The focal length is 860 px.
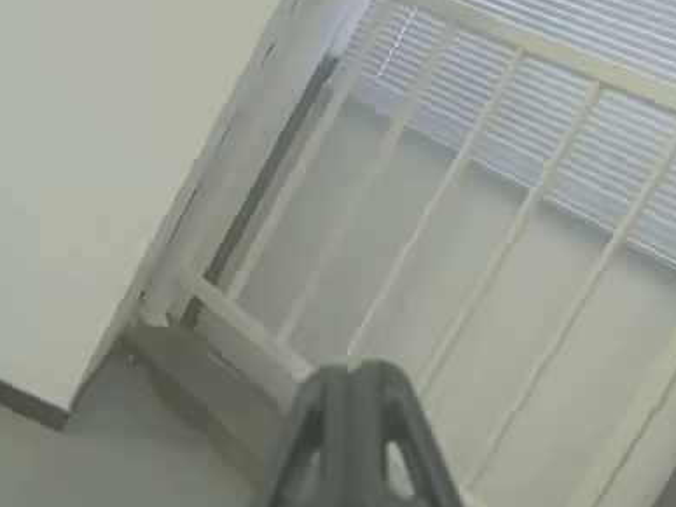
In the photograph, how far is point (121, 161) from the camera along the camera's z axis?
136.2 centimetres

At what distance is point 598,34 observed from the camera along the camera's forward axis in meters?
1.429

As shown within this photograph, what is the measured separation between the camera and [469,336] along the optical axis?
1.465m

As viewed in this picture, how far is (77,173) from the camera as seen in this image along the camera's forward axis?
1357 millimetres

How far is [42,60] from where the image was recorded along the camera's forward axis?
51.45 inches

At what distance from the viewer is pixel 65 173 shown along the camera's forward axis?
1.355 meters

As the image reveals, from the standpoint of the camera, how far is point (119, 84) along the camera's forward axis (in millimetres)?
1329

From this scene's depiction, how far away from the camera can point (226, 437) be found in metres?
1.600

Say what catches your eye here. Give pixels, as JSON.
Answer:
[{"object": "cream railing", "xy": [619, 327]}]
